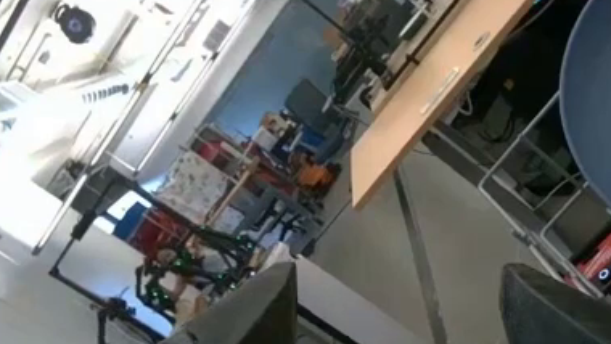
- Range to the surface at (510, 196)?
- 201.0 centimeters
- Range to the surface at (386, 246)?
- 354.9 centimeters
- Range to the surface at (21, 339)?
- 428.0 centimeters
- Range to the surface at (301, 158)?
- 481.3 centimeters
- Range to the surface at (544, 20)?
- 208.8 centimeters
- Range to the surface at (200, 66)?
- 459.2 centimeters
